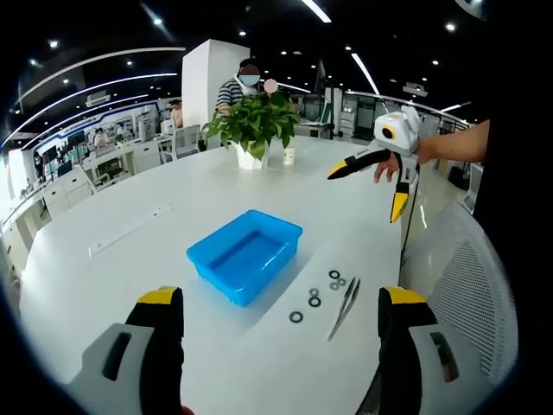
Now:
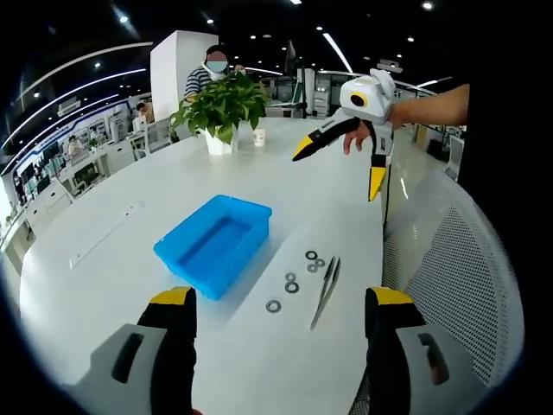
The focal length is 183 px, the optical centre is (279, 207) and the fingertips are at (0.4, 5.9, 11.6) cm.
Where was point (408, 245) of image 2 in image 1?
[422, 272]
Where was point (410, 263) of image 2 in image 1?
[423, 288]
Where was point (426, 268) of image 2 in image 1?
[436, 293]
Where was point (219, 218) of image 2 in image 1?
[250, 231]
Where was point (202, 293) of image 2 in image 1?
[230, 299]
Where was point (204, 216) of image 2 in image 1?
[236, 228]
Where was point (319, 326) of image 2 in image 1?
[336, 338]
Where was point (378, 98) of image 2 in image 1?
[405, 132]
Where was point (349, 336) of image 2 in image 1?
[362, 349]
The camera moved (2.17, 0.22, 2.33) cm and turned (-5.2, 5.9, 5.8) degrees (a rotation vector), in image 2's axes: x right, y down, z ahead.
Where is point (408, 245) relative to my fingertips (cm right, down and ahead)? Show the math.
Same point in image 1: (422, 272)
Lens distortion: too large to triangulate
Estimated depth ≈ 24.9 cm
Right of the camera ≈ 21.8 cm
Down from the camera ≈ 6.4 cm
Offset = (right, down, depth) - fingertips = (21.8, 6.4, 24.9) - (0.4, 5.9, 11.6) = (21.4, 0.5, 13.3) cm
Between the fingers? no
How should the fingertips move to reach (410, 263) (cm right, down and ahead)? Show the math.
Same point in image 1: (423, 288)
Lens distortion: too large to triangulate
Estimated depth ≈ 22.1 cm
Right of the camera ≈ 20.4 cm
Down from the camera ≈ 8.7 cm
Offset = (right, down, depth) - fingertips = (20.4, 8.7, 22.1) - (0.4, 5.9, 11.6) = (20.0, 2.8, 10.5) cm
Between the fingers? no
